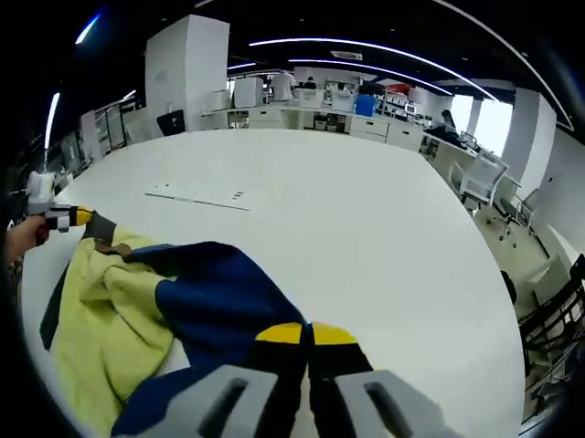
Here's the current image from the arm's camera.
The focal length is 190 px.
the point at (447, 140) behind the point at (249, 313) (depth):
138.9 cm
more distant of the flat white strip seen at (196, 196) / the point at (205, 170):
the point at (205, 170)
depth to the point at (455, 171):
146.6 cm
